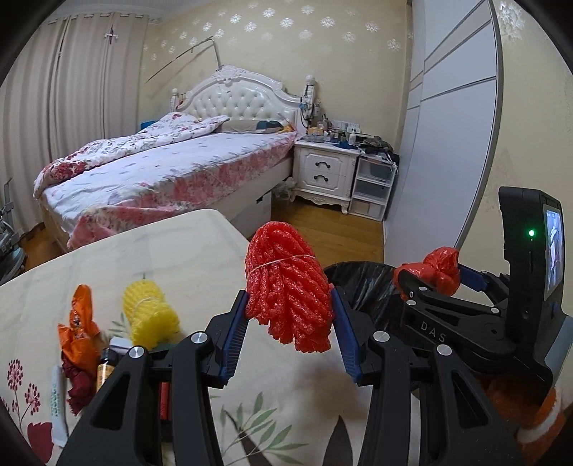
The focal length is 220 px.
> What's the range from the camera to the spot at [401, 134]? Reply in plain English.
The picture puts the spot at [401, 134] at a depth of 5.5 feet.
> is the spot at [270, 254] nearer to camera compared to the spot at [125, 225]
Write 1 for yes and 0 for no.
1
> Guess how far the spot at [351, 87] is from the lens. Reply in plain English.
The spot at [351, 87] has a depth from the camera of 5.5 feet.
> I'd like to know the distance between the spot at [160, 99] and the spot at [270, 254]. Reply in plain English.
The vector from the spot at [160, 99] to the spot at [270, 254] has a length of 11.5 feet.
